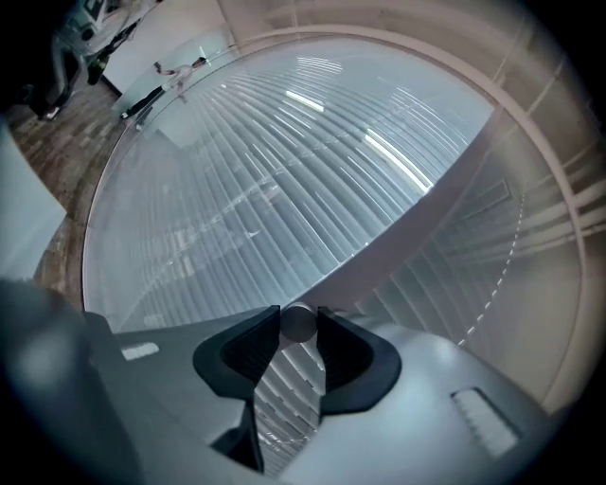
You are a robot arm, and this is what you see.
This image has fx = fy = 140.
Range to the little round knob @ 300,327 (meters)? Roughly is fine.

About 0.10 m.

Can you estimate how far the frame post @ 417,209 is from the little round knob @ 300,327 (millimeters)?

About 180 mm.

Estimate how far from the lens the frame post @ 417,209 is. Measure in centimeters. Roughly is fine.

About 15 cm.

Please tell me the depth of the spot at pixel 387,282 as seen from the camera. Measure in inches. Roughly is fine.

About 5 in.

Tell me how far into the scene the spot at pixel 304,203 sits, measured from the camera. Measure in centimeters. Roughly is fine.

About 18 cm.

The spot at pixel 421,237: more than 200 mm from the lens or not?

No.

